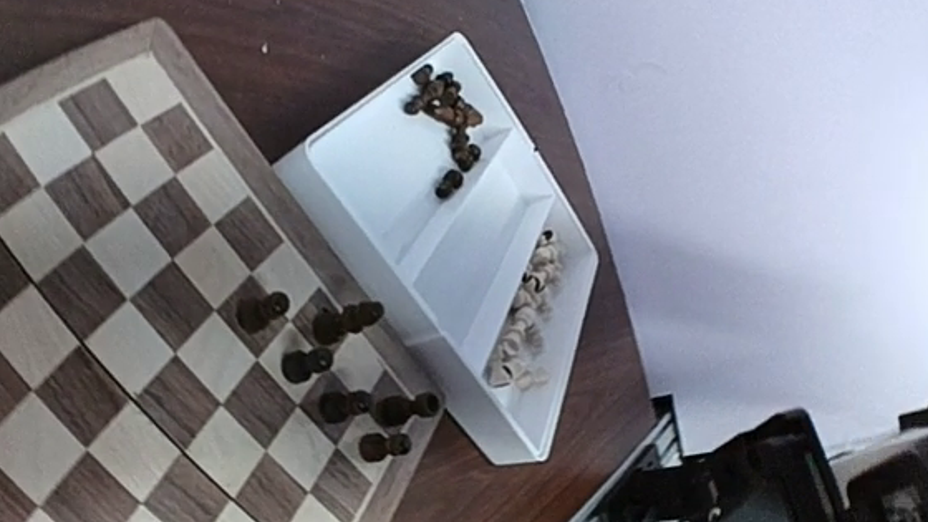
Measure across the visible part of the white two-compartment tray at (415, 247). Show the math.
True size ≈ 27.6 cm
Edges: (366, 98), (567, 380)
Apparent size = sqrt((567 - 366)^2 + (380 - 98)^2) = 346 px
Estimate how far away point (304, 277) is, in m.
0.286
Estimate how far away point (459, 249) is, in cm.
44.1
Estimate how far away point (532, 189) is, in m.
0.542
